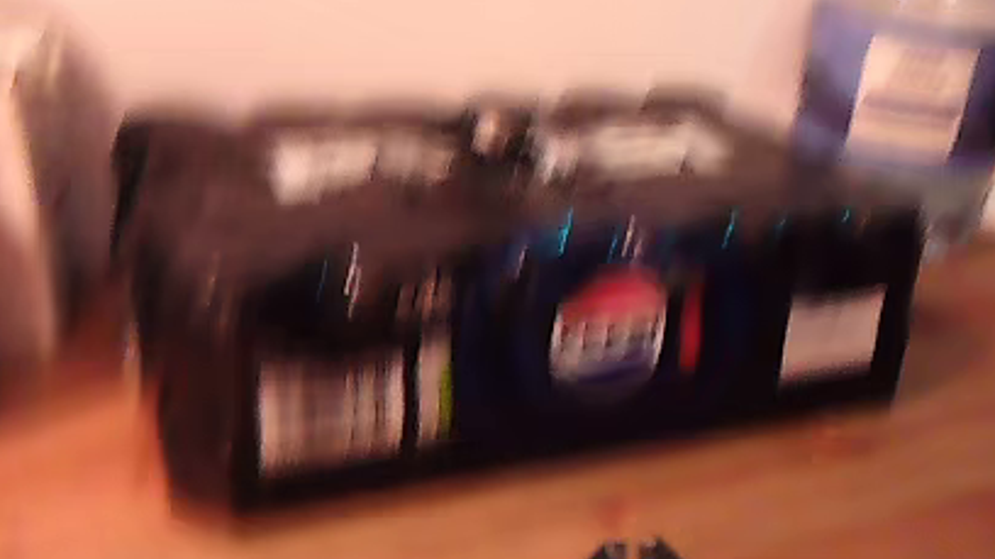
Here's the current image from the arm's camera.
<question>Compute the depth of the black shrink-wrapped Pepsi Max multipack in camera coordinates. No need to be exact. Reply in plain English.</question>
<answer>The black shrink-wrapped Pepsi Max multipack appears at a camera distance of 18in.</answer>
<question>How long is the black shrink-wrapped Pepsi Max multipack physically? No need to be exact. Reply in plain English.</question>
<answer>The real-world length of the black shrink-wrapped Pepsi Max multipack comes to approximately 15in.</answer>
